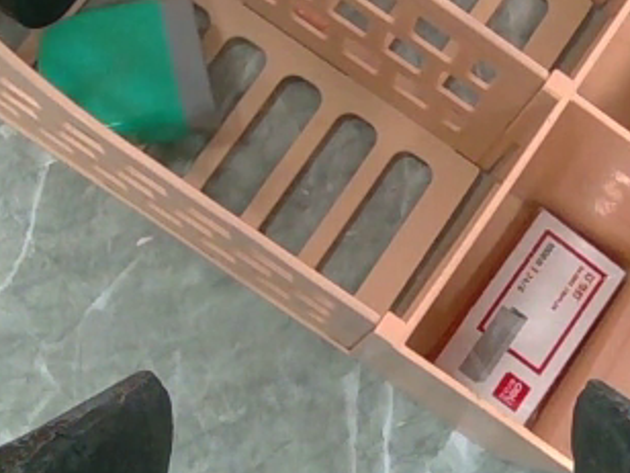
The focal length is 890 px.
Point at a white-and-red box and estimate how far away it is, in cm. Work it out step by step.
Position in the image: (549, 293)
Endpoints: (488, 286), (577, 347)
Apparent size = √((577 - 488)² + (347 - 286)²) = 108 px
True size ≈ 3.7 cm
Distance = focal length · true size / apparent size = 890 · 3.7 / 108 = 30.5 cm
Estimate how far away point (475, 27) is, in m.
0.23
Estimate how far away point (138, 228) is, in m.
0.30
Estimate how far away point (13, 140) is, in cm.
29.9
